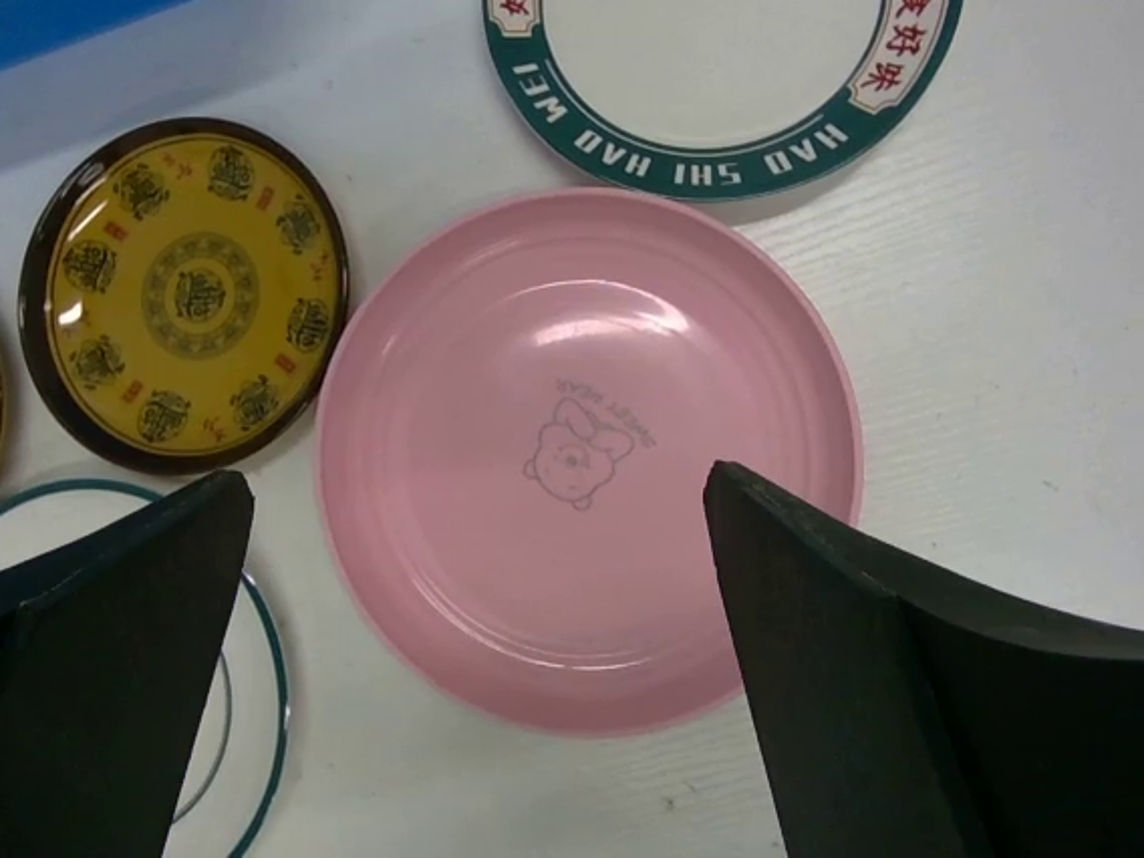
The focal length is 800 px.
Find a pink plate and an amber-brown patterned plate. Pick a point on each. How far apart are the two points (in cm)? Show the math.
Pink plate: at (536, 393), depth ≈ 32.4 cm
Amber-brown patterned plate: at (184, 278), depth ≈ 35.1 cm
Gap across the image ≈ 16.3 cm
Depth gap = 35.1 - 32.4 = 2.7 cm
Straight-line distance = sqrt(gap across the image^2 + depth gap^2) = sqrt(16.3^2 + 2.7^2) = 16.5 cm
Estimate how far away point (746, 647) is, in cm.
12.5
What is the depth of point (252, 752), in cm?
33.0
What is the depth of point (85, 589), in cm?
9.1
